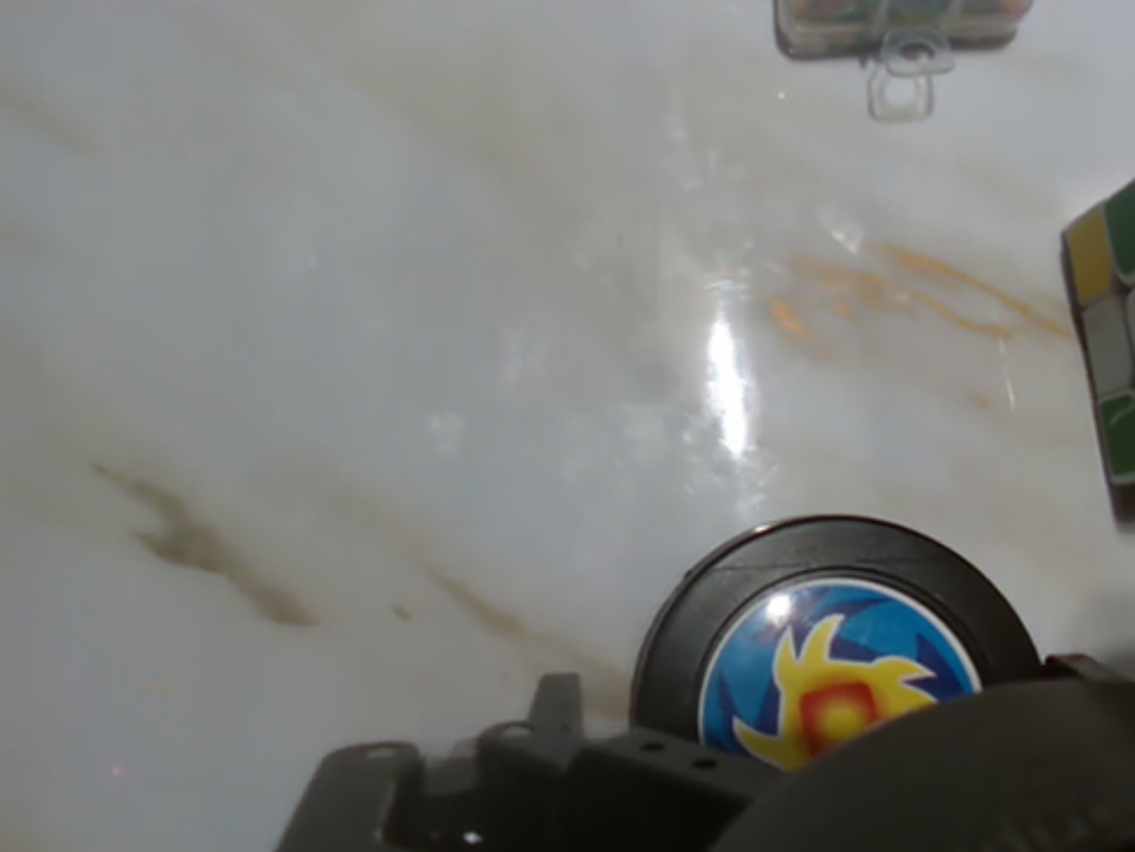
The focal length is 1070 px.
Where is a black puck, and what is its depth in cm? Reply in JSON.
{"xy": [833, 625], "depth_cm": 18.1}
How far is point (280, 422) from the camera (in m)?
0.23
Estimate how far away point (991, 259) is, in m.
0.23
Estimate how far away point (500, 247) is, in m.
0.23
